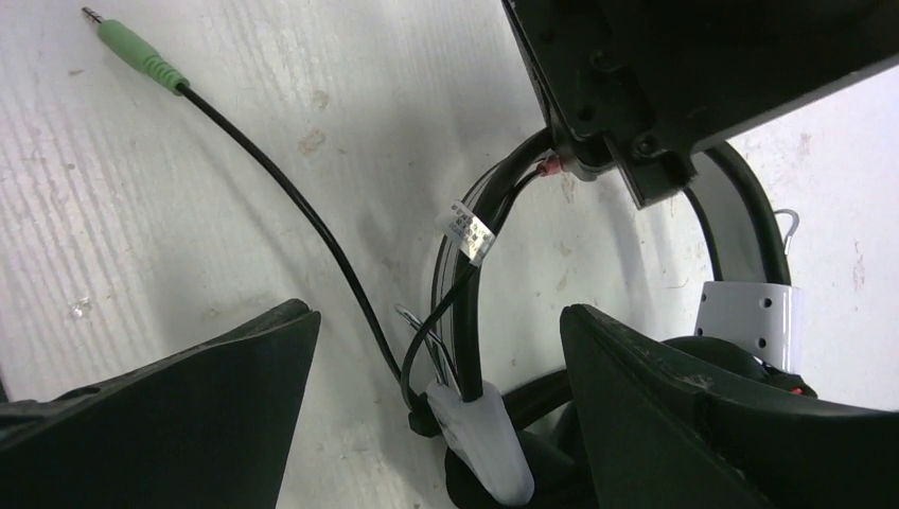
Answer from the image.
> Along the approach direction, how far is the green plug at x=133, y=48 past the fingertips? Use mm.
65
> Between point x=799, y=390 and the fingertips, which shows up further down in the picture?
point x=799, y=390
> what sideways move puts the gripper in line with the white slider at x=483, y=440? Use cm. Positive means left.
-1.5
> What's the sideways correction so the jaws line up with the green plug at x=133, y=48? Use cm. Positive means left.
9.9
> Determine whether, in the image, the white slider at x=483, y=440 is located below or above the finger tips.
below
